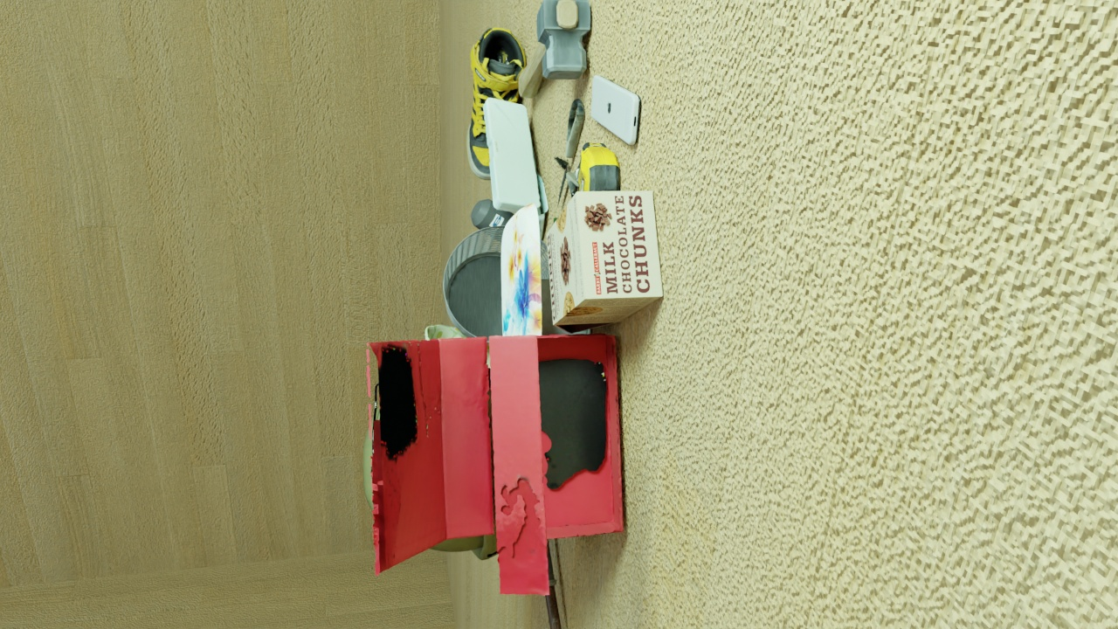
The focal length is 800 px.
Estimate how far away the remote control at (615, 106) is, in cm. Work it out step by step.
Edge pixels: (594, 76), (635, 143)
Real size parallel to the image plane ≈ 7.8 cm
Size in the image = sqrt((635 - 594)^2 + (143 - 76)^2) = 79 px
Distance from the camera = focal length * real size / size in the image = 800 * 7.8 / 79 = 79.0 cm
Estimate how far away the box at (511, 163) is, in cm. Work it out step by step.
Edge pixels: (502, 100), (514, 213)
Real size parallel to the image plane ≈ 16.7 cm
Size in the image = sqrt((514 - 502)^2 + (213 - 100)^2) = 114 px
Distance from the camera = focal length * real size / size in the image = 800 * 16.7 / 114 = 117.2 cm
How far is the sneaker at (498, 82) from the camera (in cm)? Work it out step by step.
Edge pixels: (494, 27), (488, 178)
Real size parallel to the image plane ≈ 24.1 cm
Size in the image = sqrt((494 - 488)^2 + (178 - 27)^2) = 151 px
Distance from the camera = focal length * real size / size in the image = 800 * 24.1 / 151 = 127.7 cm
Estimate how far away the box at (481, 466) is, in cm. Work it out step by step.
Edge pixels: (505, 337), (507, 595)
Real size parallel to the image plane ≈ 25.3 cm
Size in the image = sqrt((507 - 505)^2 + (595 - 337)^2) = 258 px
Distance from the camera = focal length * real size / size in the image = 800 * 25.3 / 258 = 78.4 cm
